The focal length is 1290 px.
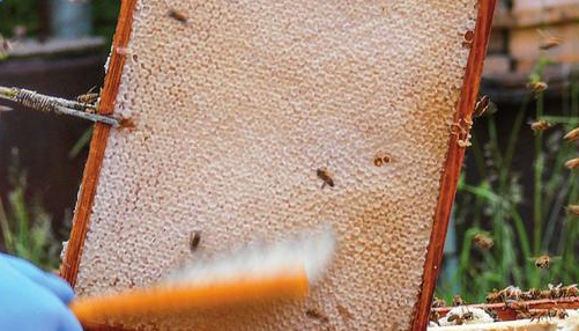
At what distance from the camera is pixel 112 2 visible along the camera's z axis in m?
6.00

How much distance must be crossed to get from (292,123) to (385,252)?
0.20 metres

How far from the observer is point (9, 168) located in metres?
4.25

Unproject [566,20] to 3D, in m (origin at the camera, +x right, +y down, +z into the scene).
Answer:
(0.85, -0.45, 3.93)

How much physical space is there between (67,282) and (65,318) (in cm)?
8

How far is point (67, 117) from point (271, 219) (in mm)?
2753

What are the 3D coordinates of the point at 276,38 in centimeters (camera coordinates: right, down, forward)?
(-2, -16, 161)

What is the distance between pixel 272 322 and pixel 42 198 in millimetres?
2843

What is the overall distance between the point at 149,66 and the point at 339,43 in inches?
9.4

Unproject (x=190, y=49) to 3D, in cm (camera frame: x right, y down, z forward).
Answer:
(-12, -14, 161)

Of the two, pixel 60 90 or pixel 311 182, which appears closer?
pixel 311 182

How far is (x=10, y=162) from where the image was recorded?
171 inches

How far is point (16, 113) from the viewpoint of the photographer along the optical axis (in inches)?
168

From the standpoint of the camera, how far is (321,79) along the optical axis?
1.62 meters

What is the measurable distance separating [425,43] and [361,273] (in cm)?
30

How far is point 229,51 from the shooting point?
5.28 ft

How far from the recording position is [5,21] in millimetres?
6291

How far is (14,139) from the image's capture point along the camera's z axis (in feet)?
14.1

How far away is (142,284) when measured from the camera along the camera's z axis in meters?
1.64

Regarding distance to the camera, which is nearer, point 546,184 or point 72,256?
point 72,256
